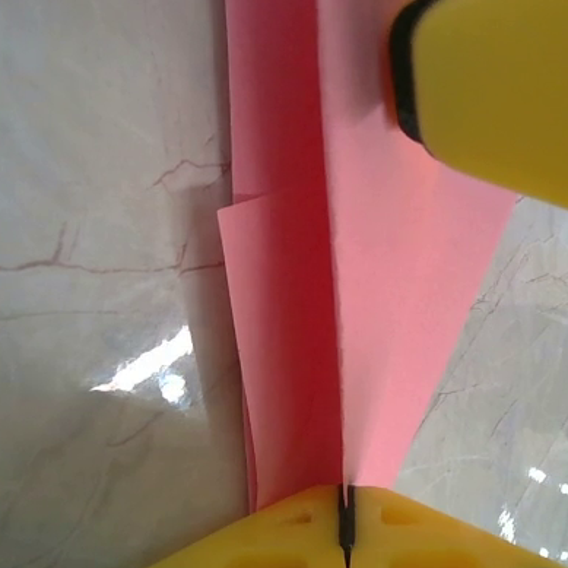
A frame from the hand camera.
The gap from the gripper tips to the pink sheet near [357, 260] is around 4.2 centimeters.
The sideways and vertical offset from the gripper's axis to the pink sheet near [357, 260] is 0.1 centimeters right and 3.9 centimeters up.
